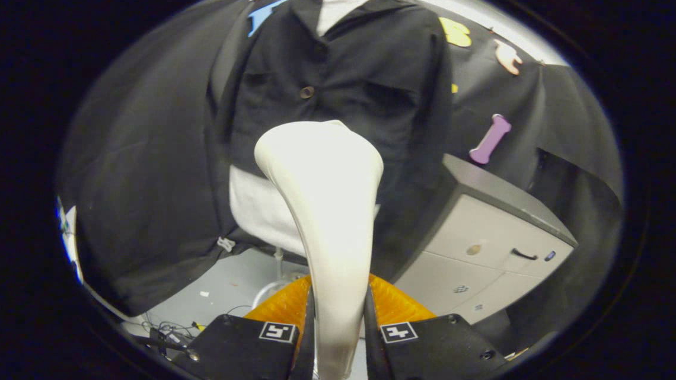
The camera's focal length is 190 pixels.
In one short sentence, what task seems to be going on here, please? A gripper seems to be holding up a long, smooth, pale object with a wide, rounded end.
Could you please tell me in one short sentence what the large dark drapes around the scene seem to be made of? They seem to be made of black fabric.
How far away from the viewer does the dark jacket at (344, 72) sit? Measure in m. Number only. 0.264
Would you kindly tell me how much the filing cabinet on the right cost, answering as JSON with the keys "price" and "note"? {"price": null, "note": "The photo does not show what the cabinet cost, so I can't tell."}
